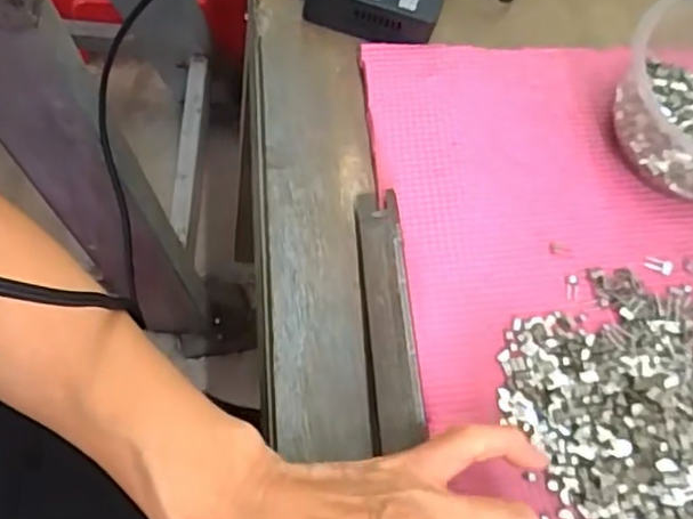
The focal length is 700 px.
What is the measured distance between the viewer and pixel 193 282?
3.063 ft

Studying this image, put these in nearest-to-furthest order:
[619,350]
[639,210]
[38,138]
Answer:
[619,350] < [639,210] < [38,138]

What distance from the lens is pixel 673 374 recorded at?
1.148 feet

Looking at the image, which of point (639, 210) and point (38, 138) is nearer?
point (639, 210)

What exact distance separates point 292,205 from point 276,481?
14.3cm

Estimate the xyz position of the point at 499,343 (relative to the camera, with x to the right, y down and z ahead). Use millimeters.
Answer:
(71, 39, 349)

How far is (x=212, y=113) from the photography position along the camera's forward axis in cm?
113.5

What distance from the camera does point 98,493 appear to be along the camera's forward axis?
515mm

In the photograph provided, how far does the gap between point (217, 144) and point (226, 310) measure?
0.277 m

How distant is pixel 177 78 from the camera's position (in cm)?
105.7

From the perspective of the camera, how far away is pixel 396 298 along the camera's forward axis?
34.2 centimetres

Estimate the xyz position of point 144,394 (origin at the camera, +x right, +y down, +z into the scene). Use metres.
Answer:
(-0.085, 0.056, 0.290)

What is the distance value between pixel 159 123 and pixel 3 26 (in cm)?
69.7

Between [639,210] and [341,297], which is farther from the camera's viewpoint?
[639,210]

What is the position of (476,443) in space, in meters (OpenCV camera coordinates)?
(0.049, 0.071, 0.292)

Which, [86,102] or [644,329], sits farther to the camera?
[86,102]

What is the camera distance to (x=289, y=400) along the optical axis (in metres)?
0.336

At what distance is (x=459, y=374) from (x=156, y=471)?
145 millimetres

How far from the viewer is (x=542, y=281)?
1.199 feet

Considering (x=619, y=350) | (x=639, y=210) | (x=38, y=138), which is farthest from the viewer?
(x=38, y=138)

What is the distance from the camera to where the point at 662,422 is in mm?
337
